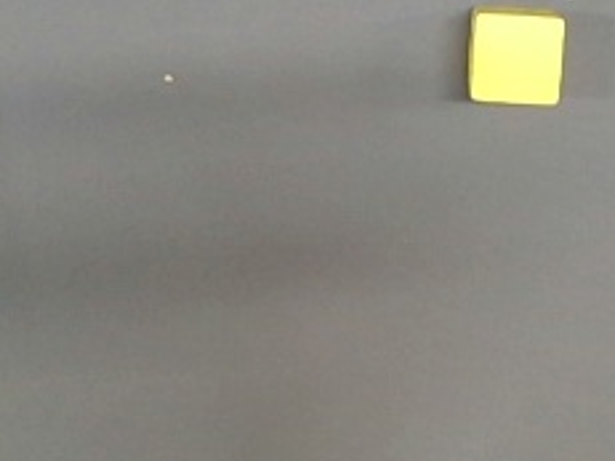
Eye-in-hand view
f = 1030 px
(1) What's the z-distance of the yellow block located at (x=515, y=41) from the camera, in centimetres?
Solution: 57.6 centimetres.
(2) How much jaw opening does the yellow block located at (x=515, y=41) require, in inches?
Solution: 2.1 inches.
